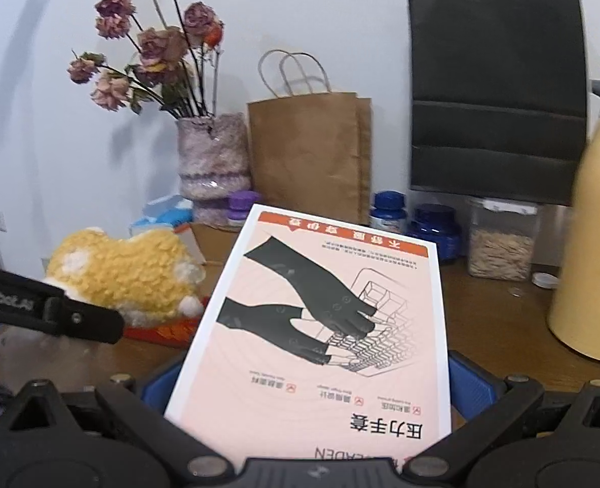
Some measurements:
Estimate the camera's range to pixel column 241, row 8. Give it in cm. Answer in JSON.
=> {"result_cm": 62.5}
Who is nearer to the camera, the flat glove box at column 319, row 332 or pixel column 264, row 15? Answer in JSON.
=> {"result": "flat glove box at column 319, row 332"}
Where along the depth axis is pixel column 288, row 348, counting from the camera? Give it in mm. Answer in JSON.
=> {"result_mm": 121}
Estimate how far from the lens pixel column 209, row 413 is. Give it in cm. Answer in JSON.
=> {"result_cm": 10.0}
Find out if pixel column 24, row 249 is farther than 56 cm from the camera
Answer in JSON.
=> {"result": true}
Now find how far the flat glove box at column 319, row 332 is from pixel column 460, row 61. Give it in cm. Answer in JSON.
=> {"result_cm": 46.2}
